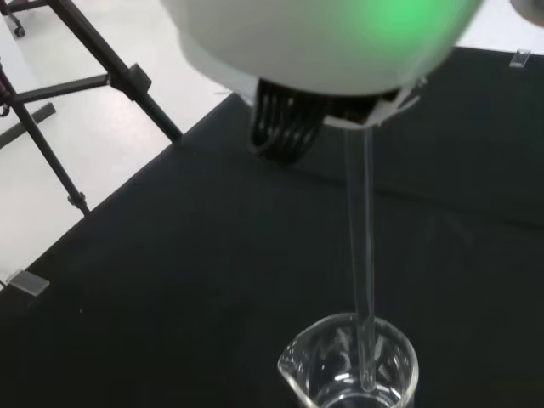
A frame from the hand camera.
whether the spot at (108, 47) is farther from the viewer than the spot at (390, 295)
Yes
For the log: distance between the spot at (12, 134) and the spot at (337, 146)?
1.900 m
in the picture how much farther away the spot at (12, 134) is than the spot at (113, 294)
1.638 m
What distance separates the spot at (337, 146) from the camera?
0.595 m
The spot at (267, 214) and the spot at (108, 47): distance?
0.284 m
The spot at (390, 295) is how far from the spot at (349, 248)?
0.063 m
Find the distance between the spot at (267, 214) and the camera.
0.523 m
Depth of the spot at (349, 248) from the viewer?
0.470 m
